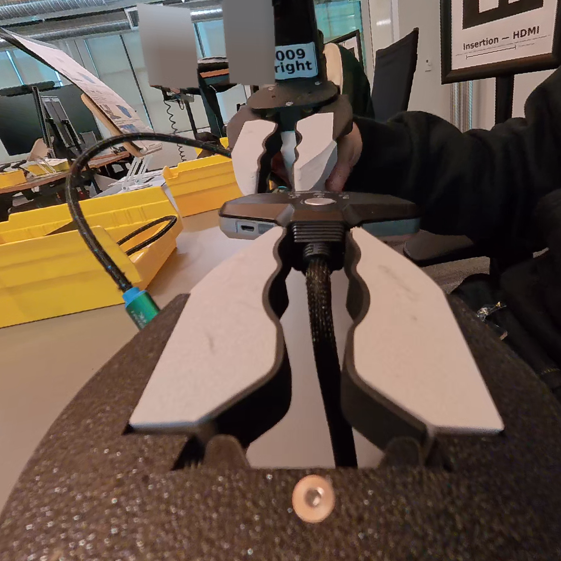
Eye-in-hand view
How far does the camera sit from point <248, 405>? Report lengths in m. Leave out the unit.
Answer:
0.069
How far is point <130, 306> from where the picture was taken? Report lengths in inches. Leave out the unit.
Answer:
6.0
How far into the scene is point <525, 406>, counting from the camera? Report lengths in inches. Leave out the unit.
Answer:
2.4
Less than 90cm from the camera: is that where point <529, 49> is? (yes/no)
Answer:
Yes
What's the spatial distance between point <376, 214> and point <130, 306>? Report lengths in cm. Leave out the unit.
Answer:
11.4
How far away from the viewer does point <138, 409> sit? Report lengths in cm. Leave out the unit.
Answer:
7.0
